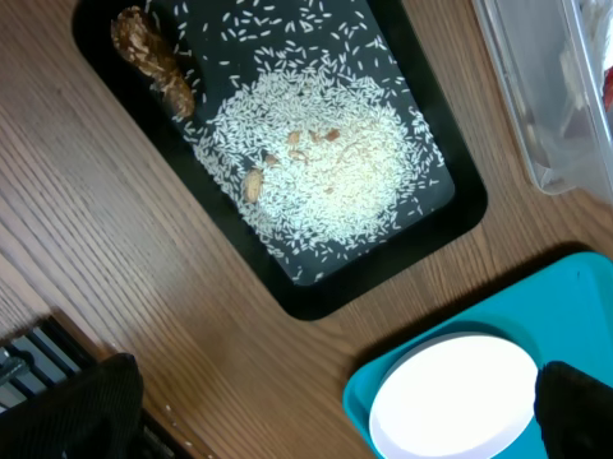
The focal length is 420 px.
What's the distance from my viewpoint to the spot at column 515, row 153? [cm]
34.3cm.
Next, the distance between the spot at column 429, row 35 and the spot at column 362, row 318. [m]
Roughly 0.250m.
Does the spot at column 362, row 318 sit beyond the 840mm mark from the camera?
Nope.
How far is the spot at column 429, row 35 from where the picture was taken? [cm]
That's 30.2cm.
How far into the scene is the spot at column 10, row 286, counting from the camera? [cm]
Looks like 34.7cm.
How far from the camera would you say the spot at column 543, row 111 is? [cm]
31.6cm, roughly.
